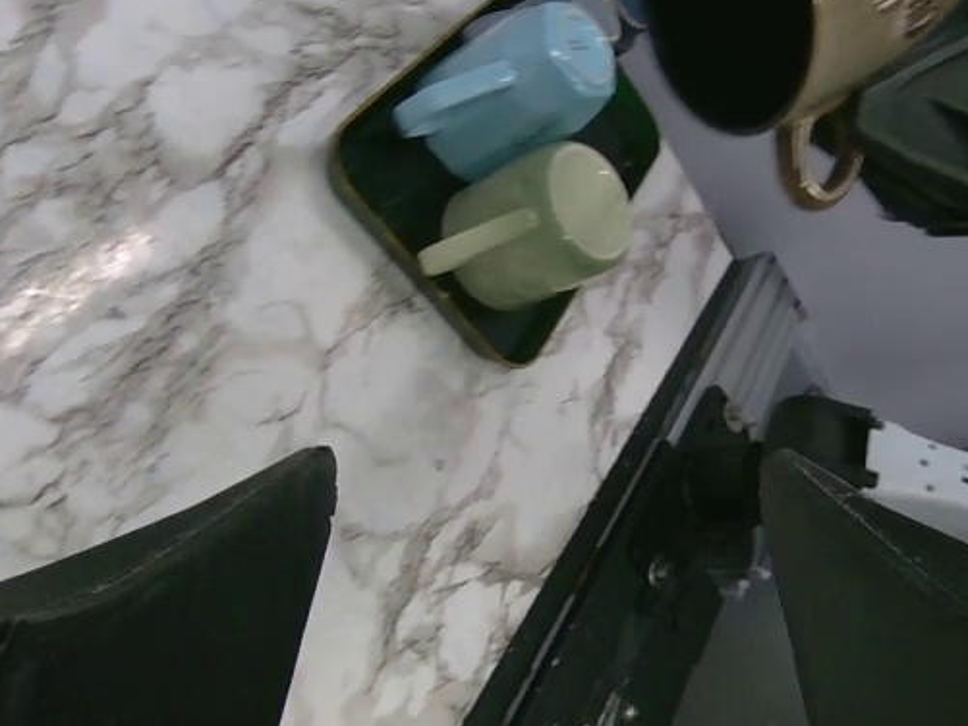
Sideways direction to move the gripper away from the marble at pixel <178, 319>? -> right
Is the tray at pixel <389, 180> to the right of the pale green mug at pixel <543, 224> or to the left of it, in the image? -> left
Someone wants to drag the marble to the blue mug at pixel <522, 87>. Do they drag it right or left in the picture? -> right
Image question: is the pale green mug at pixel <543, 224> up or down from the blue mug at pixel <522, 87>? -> down
